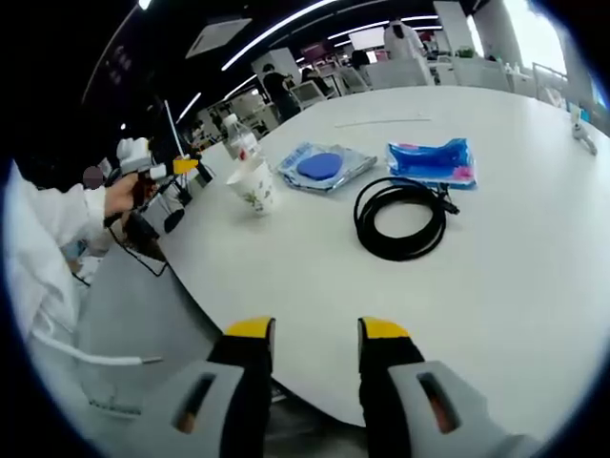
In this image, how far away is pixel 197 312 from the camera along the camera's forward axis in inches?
9.99

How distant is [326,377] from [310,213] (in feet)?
0.715

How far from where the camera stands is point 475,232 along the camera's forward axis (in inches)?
6.33

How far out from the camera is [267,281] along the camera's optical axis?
23.3cm

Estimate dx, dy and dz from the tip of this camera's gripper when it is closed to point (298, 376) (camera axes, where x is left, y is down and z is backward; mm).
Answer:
(24, 70, -13)

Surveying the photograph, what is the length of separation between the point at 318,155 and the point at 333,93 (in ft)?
10.121

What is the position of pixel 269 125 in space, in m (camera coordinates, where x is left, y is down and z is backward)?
(0.972, -2.339, -3.902)

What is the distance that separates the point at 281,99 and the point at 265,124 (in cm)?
104.5

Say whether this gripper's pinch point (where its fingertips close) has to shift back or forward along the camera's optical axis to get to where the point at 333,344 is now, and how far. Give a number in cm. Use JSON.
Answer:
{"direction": "forward", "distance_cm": 2.5}

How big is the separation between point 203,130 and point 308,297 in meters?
5.977

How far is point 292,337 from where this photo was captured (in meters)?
0.171

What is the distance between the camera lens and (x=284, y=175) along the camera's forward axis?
1.332ft

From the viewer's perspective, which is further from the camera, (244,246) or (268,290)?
(244,246)

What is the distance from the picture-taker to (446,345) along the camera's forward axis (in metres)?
0.111

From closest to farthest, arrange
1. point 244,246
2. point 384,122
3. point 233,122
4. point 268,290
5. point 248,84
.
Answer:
1. point 268,290
2. point 244,246
3. point 233,122
4. point 384,122
5. point 248,84

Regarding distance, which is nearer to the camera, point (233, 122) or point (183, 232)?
point (233, 122)

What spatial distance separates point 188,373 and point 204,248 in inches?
13.75

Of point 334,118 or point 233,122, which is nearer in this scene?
point 233,122

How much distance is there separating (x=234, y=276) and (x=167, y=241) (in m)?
0.409

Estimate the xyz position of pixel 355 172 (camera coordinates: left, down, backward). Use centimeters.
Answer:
(-6.4, -9.2, -29.5)

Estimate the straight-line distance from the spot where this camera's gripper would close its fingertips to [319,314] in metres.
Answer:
0.056

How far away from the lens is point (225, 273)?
0.276 meters

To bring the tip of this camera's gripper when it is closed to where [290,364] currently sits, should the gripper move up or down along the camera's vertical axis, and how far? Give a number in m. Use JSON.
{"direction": "down", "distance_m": 0.064}

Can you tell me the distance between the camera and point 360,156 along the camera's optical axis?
33.3 cm

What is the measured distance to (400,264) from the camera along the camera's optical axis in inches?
7.07

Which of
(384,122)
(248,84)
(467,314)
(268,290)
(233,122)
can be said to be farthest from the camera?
(248,84)

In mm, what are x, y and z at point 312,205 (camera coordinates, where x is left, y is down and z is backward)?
(2, -40, -305)
